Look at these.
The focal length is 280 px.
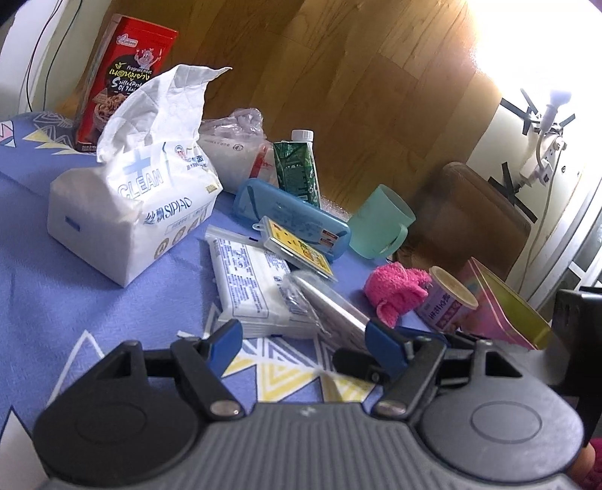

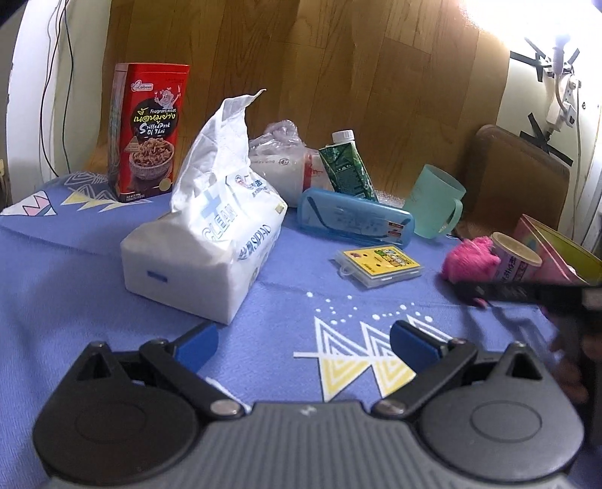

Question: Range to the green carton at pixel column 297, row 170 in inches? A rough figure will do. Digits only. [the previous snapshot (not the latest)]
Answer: 13

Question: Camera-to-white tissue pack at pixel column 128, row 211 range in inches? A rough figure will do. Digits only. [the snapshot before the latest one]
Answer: 5

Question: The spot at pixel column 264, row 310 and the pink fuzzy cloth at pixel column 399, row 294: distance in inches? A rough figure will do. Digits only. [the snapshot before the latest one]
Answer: 6

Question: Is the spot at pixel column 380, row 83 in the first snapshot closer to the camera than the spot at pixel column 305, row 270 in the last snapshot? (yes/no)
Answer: No

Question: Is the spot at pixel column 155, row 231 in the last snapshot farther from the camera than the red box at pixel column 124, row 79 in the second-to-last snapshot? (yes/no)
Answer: No

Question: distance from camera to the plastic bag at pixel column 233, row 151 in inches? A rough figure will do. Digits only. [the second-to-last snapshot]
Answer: 14

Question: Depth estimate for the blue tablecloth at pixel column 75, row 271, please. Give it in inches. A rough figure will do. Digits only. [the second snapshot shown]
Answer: 7

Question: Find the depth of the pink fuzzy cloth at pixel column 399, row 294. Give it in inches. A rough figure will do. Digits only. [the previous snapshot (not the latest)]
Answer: 11

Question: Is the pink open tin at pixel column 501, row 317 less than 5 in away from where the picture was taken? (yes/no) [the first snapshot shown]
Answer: No

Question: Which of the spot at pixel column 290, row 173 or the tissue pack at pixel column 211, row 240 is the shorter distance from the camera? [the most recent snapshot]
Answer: tissue pack at pixel column 211, row 240

